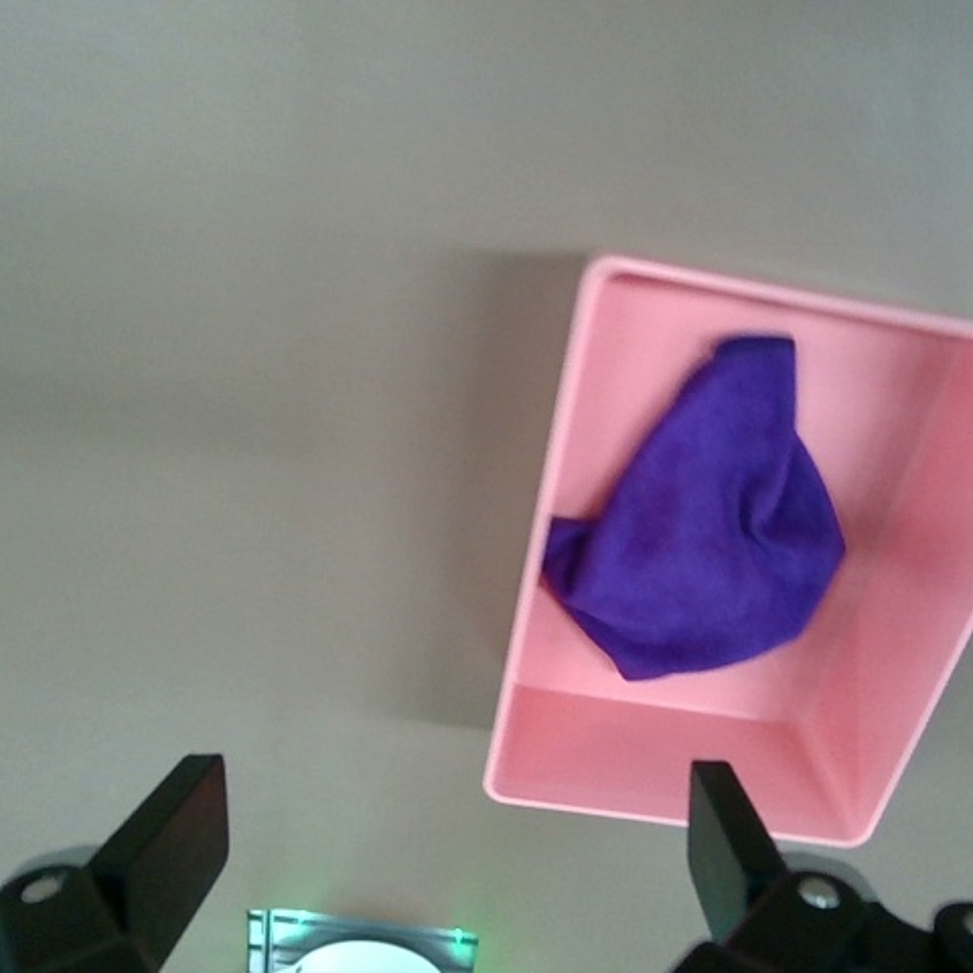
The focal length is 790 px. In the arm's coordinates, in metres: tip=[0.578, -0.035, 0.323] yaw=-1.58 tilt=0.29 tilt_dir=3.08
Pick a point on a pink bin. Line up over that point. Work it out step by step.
Pink bin: at (933, 420)
Where the gripper would land: (502, 375)
Gap right in the picture ≈ 0.259 m
Gap up in the picture ≈ -0.028 m
Picture right, in the arm's axes = (cos(yaw), sin(yaw)) = (cos(-1.58), sin(-1.58)) = (-0.009, -1.000)
Picture up, in the arm's axes = (-sin(yaw), cos(yaw)) = (1.000, -0.009)
Move = gap right × picture right + gap up × picture up = 0.259 × (-0.009, -1.000) + (-0.028) × (1.000, -0.009) = (-0.030, -0.259) m
New position = tip + move = (0.578, -0.035) + (-0.030, -0.259) = (0.548, -0.294) m
Length of the move = √((-0.030)² + (-0.259)²) = 0.261 m
Already lined up (within 0.02 m)? 0.261 ≥ 0.02, so no
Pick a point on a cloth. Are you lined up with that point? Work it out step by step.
Cloth: at (708, 558)
Where the gripper would land: (502, 375)
Gap right in the picture ≈ 0.129 m
Gap up in the picture ≈ -0.115 m
Picture right, in the arm's axes = (cos(yaw), sin(yaw)) = (cos(-1.58), sin(-1.58)) = (-0.009, -1.000)
Picture up, in the arm's axes = (-sin(yaw), cos(yaw)) = (1.000, -0.009)
Move = gap right × picture right + gap up × picture up = 0.129 × (-0.009, -1.000) + (-0.115) × (1.000, -0.009) = (-0.116, -0.128) m
New position = tip + move = (0.578, -0.035) + (-0.116, -0.128) = (0.462, -0.163) m
Length of the move = √((-0.116)² + (-0.128)²) = 0.173 m
Lined up (within 0.02 m)? 0.173 ≥ 0.02, so no
